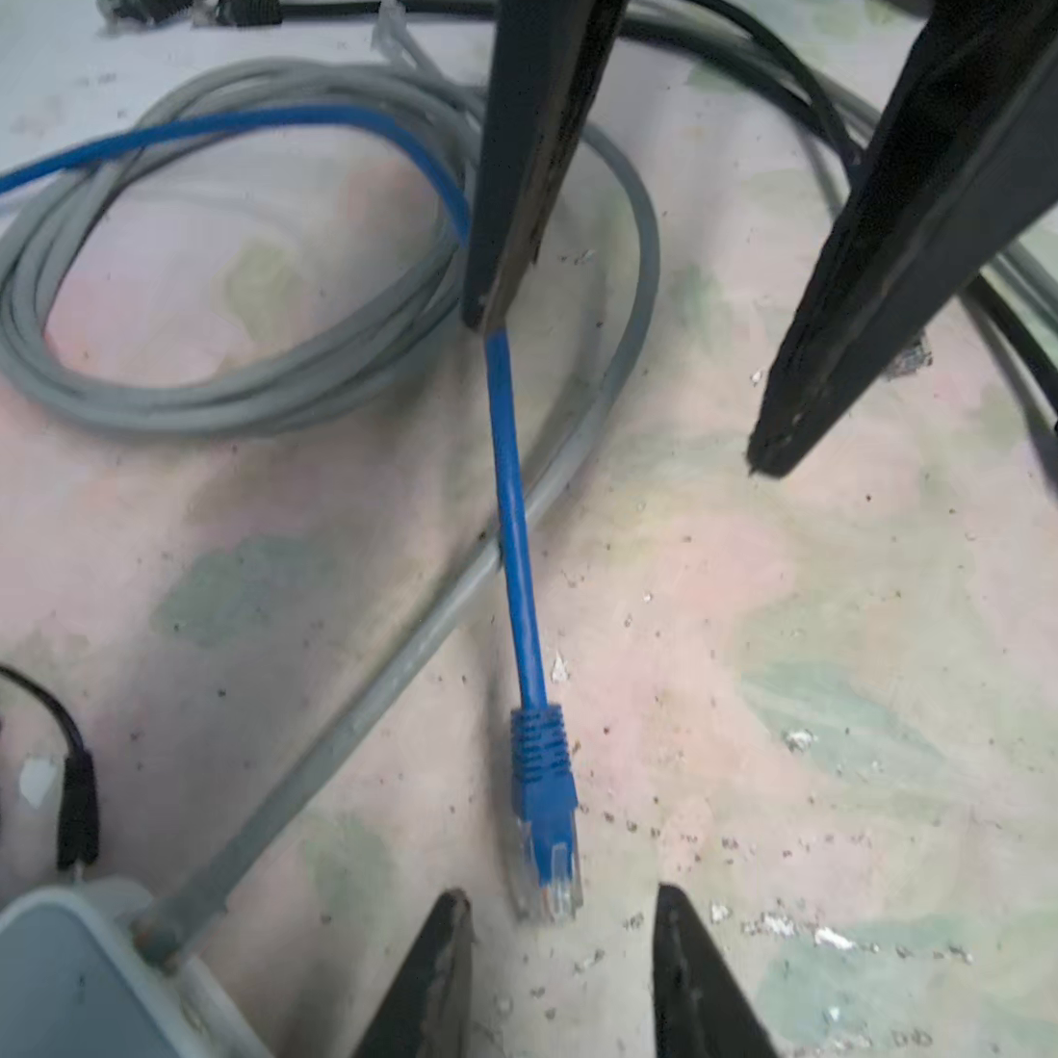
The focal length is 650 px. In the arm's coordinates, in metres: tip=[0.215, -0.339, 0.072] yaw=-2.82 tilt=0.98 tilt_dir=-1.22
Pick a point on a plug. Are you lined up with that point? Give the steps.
Plug: at (537, 726)
Spot straight below the gripper: (559, 924)
Offset right in the picture ≈ -0.004 m
Offset up in the picture ≈ 0.035 m
Picture right, in the arm's axes = (cos(yaw), sin(yaw)) = (cos(-2.82), sin(-2.82)) = (-0.949, -0.316)
Picture up, in the arm's axes = (-sin(yaw), cos(yaw)) = (0.316, -0.949)
Move = offset right × picture right + offset up × picture up = -0.004 × (-0.949, -0.316) + 0.035 × (0.316, -0.949) = (0.015, -0.032) m
Goal = tip + move = (0.215, -0.339) + (0.015, -0.032) = (0.230, -0.371) m
Distance to move = √(0.015² + (-0.032)²) = 0.035 m
Lined up (within 0.02 m)? 0.035 ≥ 0.02, so no
